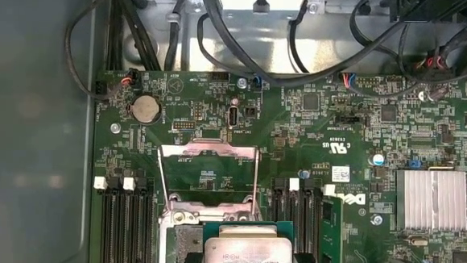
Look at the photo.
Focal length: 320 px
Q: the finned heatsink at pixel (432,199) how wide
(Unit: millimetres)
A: Around 47 mm, I'd say.
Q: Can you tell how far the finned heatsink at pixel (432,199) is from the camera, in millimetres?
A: Maybe 223 mm.
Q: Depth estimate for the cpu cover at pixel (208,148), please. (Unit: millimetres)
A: It's roughly 234 mm from the lens.
